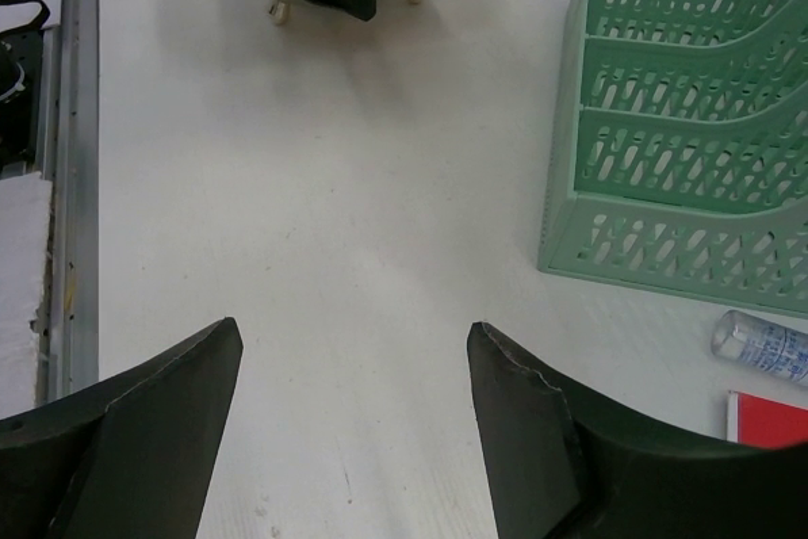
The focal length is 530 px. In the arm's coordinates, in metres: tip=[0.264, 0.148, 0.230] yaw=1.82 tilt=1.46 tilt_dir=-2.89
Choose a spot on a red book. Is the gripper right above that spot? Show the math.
Red book: pixel (758, 423)
Going straight down, the gripper lands at: (375, 489)
Offset right in the picture ~ 0.233 m
Offset up in the picture ~ 0.032 m
Picture right, in the arm's axes = (cos(yaw), sin(yaw)) = (cos(1.82), sin(1.82)) = (-0.247, 0.969)
Picture up, in the arm's axes = (-sin(yaw), cos(yaw)) = (-0.969, -0.247)
Move = offset right * picture right + offset up * picture up = 0.233 * (-0.247, 0.969) + 0.032 * (-0.969, -0.247) = (-0.089, 0.218) m
Target = tip + move = (0.264, 0.148) + (-0.089, 0.218) = (0.175, 0.366) m
Length of the move = sqrt((-0.089)**2 + 0.218**2) = 0.235 m
Lined up (within 0.02 m)? 0.235 >= 0.02, so no
